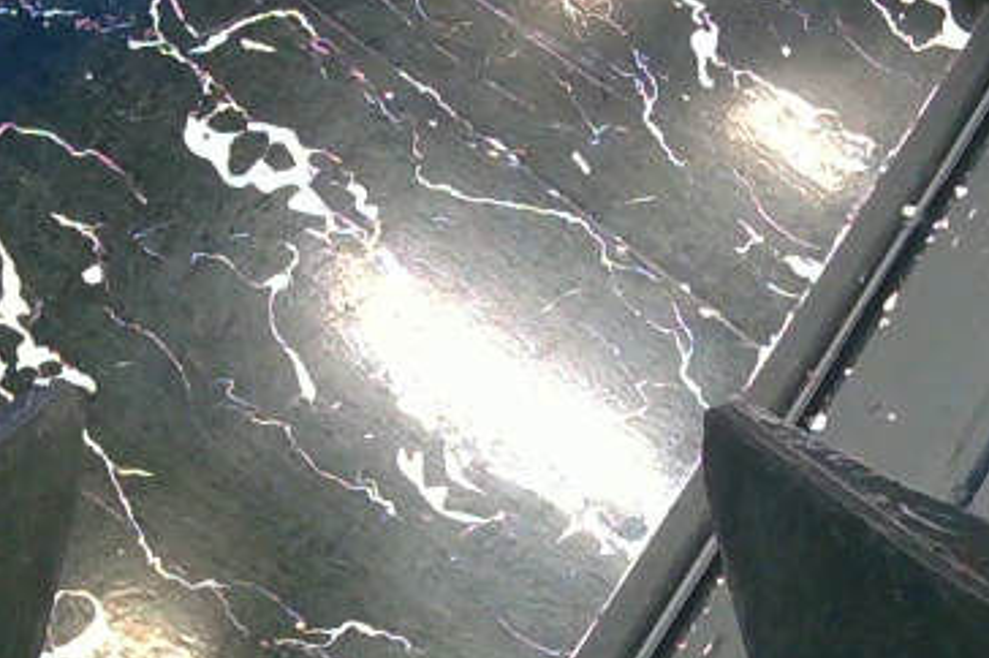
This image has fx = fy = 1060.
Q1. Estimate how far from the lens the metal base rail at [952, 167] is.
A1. 37.8 cm

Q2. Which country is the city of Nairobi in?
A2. Nairobi is in Kenya.

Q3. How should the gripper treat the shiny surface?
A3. Keep the fingers from scraping across it, so it doesn't get scratched.

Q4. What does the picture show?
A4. A close view of a glossy dark surface with white marble-like veins and bright reflections, with a straight edge strip on the right and dark gripper fingers at the sides.

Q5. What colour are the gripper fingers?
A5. Dark grey or black

